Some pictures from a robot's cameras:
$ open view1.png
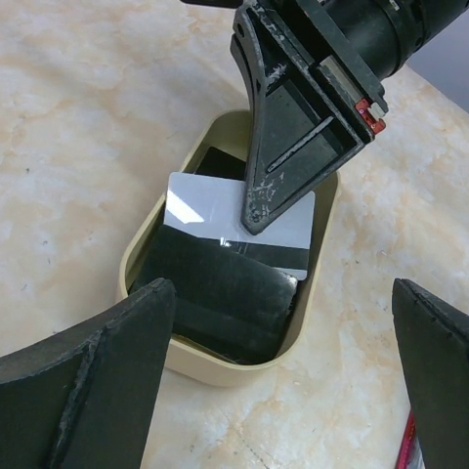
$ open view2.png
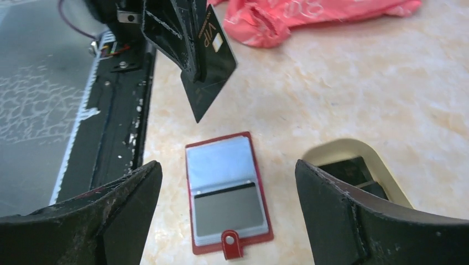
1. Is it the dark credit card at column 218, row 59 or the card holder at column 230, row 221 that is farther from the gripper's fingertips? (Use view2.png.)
the card holder
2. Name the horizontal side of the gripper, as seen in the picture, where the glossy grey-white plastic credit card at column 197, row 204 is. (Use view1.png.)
left
